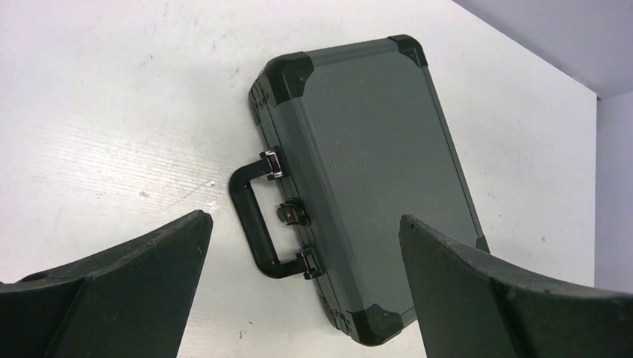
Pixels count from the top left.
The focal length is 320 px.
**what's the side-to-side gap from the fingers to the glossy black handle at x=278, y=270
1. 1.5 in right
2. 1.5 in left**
2.

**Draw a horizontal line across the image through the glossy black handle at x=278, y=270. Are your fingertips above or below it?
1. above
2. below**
1.

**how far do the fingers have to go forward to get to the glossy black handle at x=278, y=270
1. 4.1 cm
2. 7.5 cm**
2.

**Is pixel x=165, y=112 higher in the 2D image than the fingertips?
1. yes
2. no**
1.

